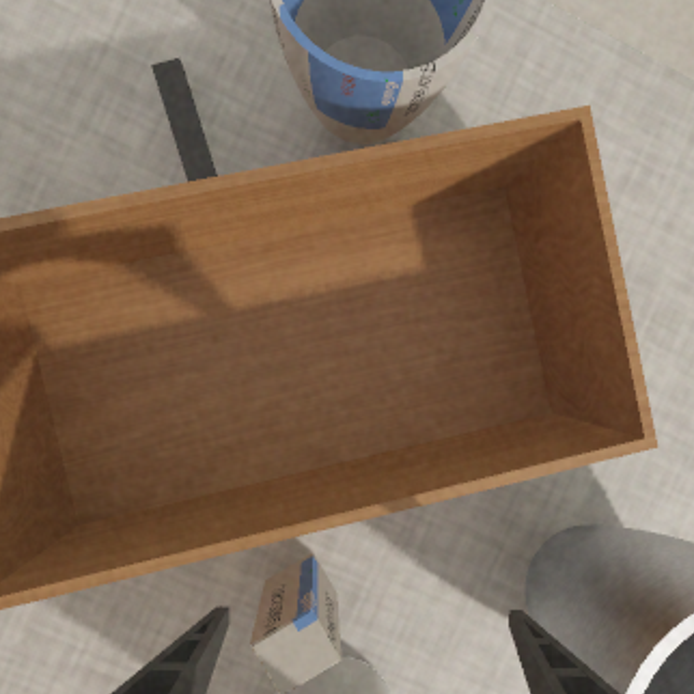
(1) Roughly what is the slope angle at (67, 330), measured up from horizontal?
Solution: About 0°
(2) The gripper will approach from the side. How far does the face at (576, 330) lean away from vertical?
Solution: About 0°
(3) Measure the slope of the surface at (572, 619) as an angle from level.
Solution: About 83°
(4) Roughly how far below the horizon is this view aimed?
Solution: About 87°
